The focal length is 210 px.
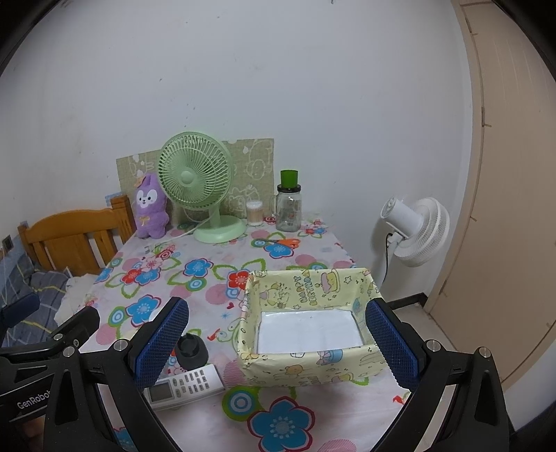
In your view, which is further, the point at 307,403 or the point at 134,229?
the point at 134,229

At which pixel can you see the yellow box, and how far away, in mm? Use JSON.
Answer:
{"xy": [309, 369], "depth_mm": 206}

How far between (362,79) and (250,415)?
0.96 m

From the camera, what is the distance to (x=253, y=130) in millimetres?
643

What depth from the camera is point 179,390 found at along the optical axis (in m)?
0.22

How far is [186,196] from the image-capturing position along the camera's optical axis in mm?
515

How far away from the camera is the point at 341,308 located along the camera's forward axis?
0.36 metres

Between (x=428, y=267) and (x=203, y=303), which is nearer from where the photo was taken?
(x=203, y=303)

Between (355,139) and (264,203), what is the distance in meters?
0.42

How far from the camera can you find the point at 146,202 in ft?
2.00

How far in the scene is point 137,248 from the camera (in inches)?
23.15

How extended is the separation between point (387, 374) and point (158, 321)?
326mm

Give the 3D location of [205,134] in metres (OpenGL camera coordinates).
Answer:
(-0.168, 0.246, -0.445)

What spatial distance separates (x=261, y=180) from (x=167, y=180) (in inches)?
13.19

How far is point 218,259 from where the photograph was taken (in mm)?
542

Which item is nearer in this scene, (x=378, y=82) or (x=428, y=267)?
(x=378, y=82)

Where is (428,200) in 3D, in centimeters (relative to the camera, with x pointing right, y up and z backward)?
(59.4, 14.8, -67.6)

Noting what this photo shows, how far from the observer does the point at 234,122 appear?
62.2 cm
